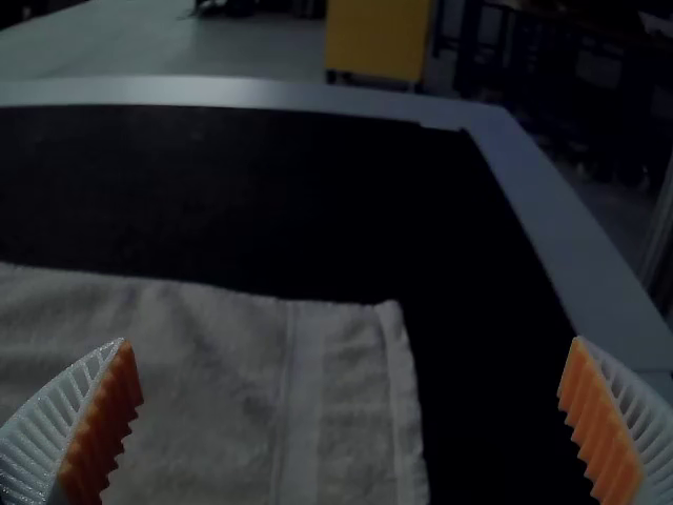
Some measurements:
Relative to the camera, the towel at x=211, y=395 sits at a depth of 34 cm.
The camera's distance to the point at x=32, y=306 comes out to 39 cm.
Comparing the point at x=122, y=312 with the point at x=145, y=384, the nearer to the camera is the point at x=145, y=384.
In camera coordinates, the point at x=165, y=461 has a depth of 30 cm.
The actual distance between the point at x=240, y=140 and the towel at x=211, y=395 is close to 49 cm.
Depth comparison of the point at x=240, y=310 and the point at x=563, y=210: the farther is the point at x=563, y=210.
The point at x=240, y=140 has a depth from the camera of 76 cm.
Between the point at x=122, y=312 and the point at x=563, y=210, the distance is 53 cm.
